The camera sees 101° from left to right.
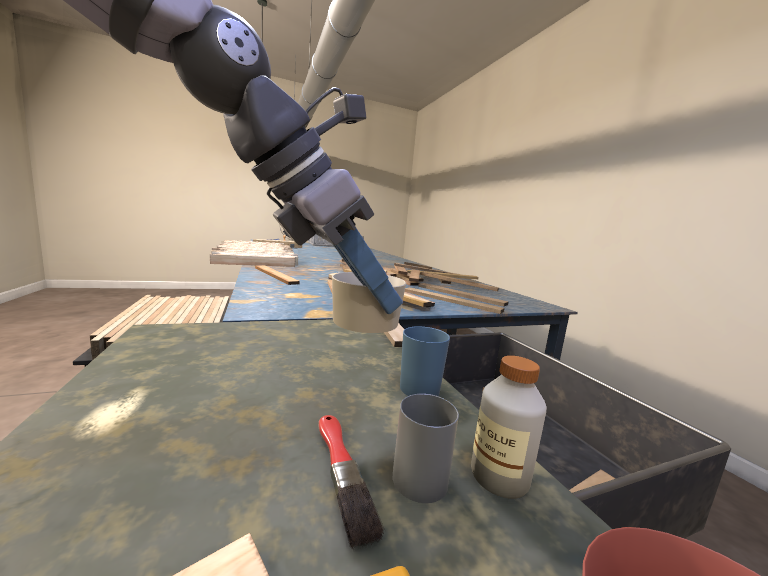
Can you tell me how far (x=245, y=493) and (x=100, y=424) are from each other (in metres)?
0.25

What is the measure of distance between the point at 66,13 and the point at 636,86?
519.6 cm

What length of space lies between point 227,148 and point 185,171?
607mm

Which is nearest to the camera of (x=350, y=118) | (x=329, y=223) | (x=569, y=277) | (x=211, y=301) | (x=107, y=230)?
(x=329, y=223)

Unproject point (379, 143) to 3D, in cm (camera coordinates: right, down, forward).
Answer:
(-7.0, -223.6, 487.3)

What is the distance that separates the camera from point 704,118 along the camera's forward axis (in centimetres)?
176.2

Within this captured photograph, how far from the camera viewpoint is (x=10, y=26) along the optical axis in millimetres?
3225

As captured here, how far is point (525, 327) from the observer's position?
2.93m

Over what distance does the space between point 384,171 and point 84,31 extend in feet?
12.36

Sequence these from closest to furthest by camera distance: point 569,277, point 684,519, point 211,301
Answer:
point 684,519 < point 211,301 < point 569,277

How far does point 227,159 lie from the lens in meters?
4.20

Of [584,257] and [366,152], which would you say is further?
[366,152]

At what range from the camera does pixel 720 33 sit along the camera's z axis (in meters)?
1.71

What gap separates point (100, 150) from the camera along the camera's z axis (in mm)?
3722

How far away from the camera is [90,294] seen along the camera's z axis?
3689 millimetres

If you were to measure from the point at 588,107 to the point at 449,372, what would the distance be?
245.9cm

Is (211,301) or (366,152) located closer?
(211,301)

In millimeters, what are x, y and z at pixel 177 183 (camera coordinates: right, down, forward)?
(-2662, -1347, 4059)

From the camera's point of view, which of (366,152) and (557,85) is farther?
(366,152)

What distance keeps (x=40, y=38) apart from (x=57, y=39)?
0.14 metres

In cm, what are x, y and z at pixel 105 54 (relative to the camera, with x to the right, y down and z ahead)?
(-315.0, -264.1, 356.2)

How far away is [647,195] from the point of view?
201.8 cm

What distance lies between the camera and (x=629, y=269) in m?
2.11
